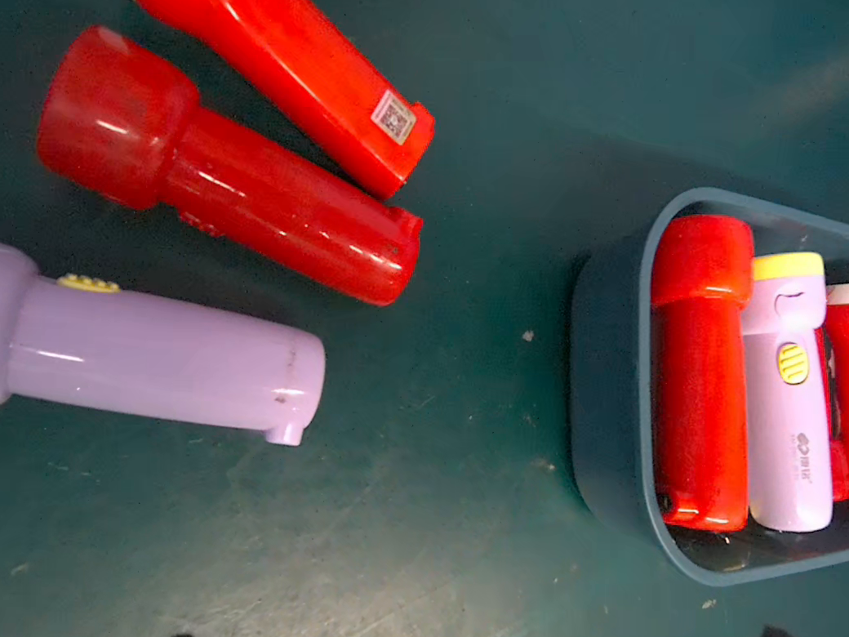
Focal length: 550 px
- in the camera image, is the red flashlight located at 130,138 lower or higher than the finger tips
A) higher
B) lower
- A
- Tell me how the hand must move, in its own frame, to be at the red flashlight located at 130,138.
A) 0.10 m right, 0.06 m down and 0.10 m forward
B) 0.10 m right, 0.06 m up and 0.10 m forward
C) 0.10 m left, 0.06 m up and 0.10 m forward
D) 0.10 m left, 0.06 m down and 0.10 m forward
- C
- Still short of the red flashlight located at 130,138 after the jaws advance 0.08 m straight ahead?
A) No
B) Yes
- B
